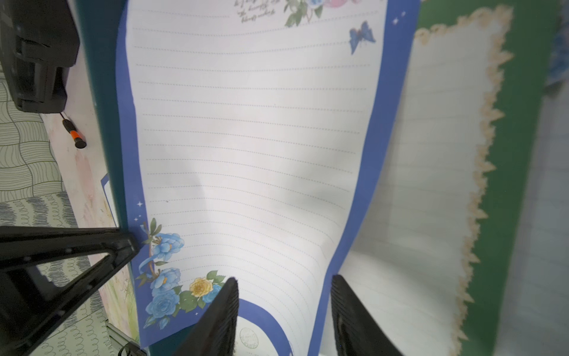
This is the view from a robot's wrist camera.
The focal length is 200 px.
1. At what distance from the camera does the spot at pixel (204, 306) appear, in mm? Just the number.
169
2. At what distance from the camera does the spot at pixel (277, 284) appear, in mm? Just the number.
142
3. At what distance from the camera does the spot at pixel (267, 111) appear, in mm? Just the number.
112
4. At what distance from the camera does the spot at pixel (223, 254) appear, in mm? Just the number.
157
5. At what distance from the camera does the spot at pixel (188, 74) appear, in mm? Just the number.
125
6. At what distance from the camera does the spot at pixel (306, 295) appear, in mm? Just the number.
130
